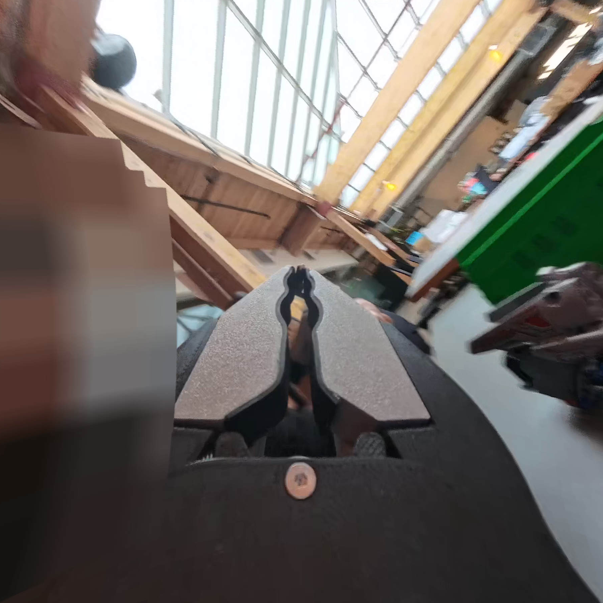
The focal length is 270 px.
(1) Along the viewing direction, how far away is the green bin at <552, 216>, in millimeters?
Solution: 279
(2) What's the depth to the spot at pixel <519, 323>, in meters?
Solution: 0.175
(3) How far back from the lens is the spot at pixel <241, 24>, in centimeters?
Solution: 364.0
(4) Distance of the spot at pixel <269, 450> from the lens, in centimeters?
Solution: 35.2
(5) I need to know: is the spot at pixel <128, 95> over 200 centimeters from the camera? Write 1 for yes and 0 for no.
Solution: 1
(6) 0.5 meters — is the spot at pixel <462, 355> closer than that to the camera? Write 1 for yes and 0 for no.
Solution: 1
